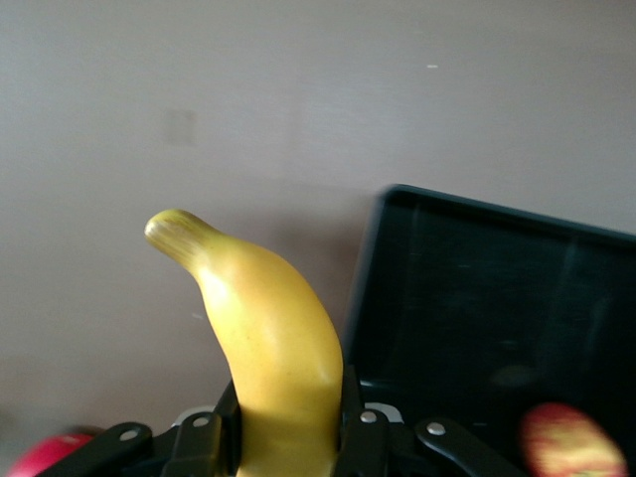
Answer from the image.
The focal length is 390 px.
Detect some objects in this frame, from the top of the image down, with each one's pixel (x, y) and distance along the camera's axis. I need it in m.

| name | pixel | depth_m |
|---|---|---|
| black plastic tray | [477, 315] | 0.349 |
| red fruit | [557, 439] | 0.310 |
| red fruit | [51, 450] | 0.339 |

